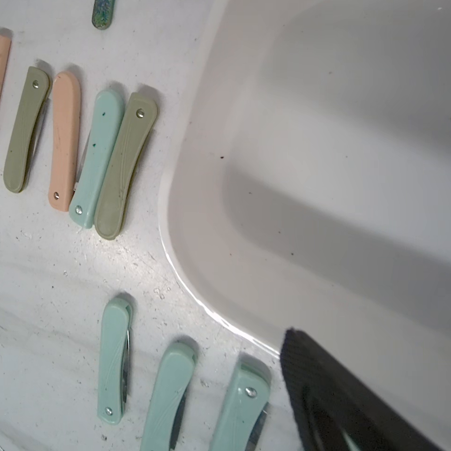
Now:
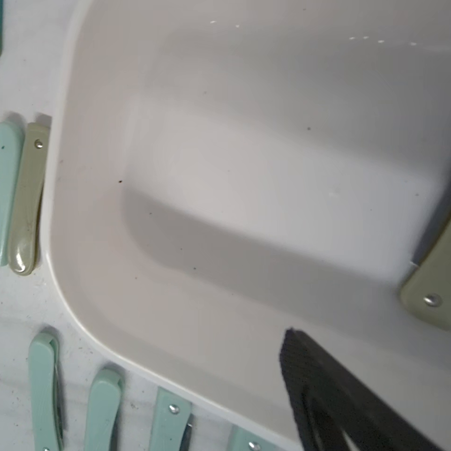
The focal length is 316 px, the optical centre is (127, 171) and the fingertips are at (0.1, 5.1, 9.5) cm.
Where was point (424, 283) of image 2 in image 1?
out of view
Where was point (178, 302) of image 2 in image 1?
[272, 285]
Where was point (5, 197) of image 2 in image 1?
[99, 162]
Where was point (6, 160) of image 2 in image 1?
[105, 127]
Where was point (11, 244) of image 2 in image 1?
[99, 208]
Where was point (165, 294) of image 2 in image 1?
[258, 276]
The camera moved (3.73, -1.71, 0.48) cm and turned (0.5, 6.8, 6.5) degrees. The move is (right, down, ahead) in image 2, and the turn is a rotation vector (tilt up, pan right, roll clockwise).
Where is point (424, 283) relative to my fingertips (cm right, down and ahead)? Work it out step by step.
In image 1: out of view, so can't triangulate
Depth ≈ 14.4 cm
Right of the camera ≈ 13.6 cm
Down from the camera ≈ 4.8 cm
Offset = (right, down, depth) - fingertips = (13.6, 4.8, 14.4) - (0.1, 5.1, 9.5) = (13.5, -0.3, 4.9) cm
Between the fingers? no
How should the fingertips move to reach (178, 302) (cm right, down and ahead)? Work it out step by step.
In image 1: (272, 285)
Lens distortion: small
Corrected for the turn = (272, 285) rotated by (-0.5, -6.8, -6.5) degrees = (241, 268)
Shift in x = 241 - 178 = 63 px
Pixels from centre = 241 - 127 = 114 px
Depth = (focal length × move right - pixels from centre × move ahead) / shift = (316 × 3.73 - 114 × 0.48) / 63 = (1178.68 - 54.72) / 63 = 1123.96 / 63 = 17.8 cm
Right of the camera ≈ 2.9 cm
Down from the camera ≈ 6.9 cm
Offset = (right, down, depth) - fingertips = (2.9, 6.9, 17.8) - (0.1, 5.1, 9.5) = (2.8, 1.8, 8.3) cm
Between the fingers? no
